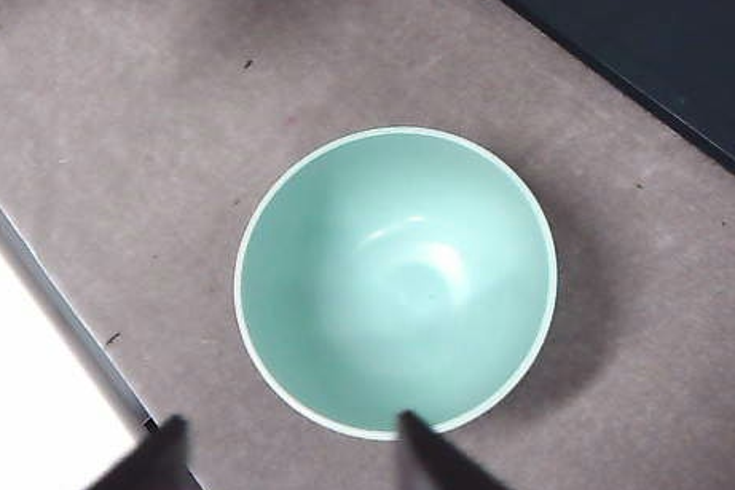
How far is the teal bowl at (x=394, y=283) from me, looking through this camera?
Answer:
32.2cm
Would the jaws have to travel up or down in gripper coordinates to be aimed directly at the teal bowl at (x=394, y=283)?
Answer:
down
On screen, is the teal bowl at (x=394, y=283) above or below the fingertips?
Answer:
above
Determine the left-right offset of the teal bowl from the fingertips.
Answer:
4.7cm to the right
